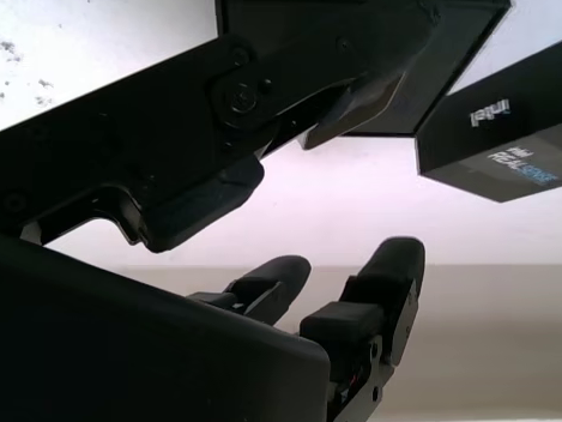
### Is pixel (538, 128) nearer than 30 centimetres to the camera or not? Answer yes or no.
yes

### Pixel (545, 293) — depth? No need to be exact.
73 centimetres

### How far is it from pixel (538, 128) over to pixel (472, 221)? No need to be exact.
28 centimetres

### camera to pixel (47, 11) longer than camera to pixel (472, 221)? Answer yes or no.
no

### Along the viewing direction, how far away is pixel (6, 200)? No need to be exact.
7 centimetres

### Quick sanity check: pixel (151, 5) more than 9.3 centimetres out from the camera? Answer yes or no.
yes

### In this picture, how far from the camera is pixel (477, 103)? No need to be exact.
24 centimetres

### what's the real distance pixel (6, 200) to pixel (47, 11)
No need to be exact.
16 centimetres

